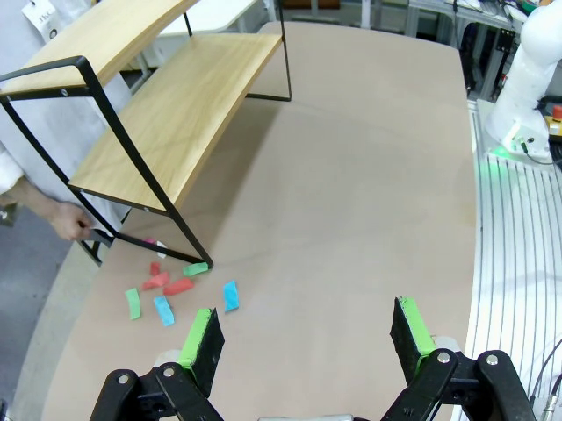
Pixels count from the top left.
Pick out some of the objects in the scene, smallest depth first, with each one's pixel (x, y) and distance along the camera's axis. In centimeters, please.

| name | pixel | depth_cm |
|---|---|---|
| wooden shelf | [111, 33] | 23.6 |
| wooden shelf | [176, 120] | 42.5 |
| blue block | [231, 297] | 44.5 |
| blue block | [162, 305] | 44.8 |
| green block | [132, 296] | 46.2 |
| red block | [184, 284] | 46.6 |
| red block | [161, 280] | 47.4 |
| green block | [190, 270] | 47.7 |
| red block | [154, 267] | 48.7 |

